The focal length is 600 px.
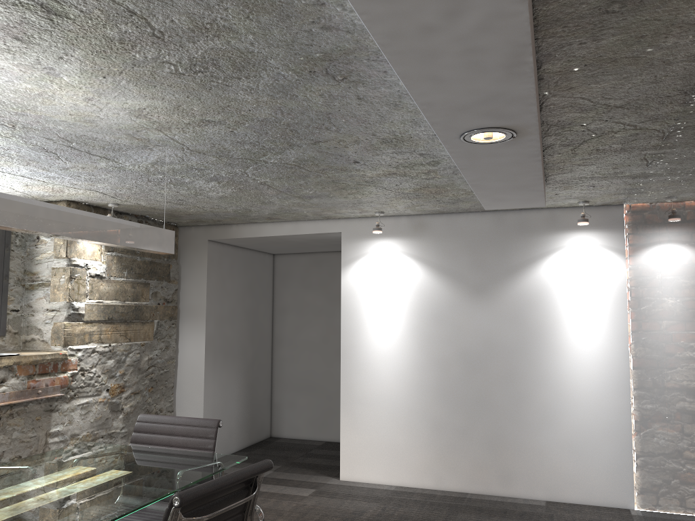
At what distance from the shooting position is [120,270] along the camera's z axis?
188 inches

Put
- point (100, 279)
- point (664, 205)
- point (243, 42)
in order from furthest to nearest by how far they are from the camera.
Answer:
point (100, 279) → point (664, 205) → point (243, 42)

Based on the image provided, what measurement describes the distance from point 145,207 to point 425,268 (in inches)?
88.0

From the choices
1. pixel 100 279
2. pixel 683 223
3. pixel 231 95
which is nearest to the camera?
pixel 231 95

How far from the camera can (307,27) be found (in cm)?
170

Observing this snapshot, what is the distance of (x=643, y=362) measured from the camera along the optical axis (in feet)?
11.7

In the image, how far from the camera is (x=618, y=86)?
2125mm

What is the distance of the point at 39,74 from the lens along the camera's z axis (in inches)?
80.5

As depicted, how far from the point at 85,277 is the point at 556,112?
3.49 metres

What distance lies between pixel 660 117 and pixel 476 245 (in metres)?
2.29

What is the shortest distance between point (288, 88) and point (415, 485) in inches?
139

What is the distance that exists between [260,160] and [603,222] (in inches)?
104

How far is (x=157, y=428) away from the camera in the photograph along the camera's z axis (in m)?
2.96

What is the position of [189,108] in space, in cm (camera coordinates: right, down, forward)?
(-62, -60, 237)

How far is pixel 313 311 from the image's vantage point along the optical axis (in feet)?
21.5

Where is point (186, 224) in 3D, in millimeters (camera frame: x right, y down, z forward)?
(-1459, -329, 5446)

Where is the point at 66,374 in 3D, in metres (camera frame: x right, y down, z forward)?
(-1.96, 0.80, 4.21)

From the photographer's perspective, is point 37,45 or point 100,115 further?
point 100,115

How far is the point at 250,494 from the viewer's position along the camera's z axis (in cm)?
209

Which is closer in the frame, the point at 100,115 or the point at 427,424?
the point at 100,115

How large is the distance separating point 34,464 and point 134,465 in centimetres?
43

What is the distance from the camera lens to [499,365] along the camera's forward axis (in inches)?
179
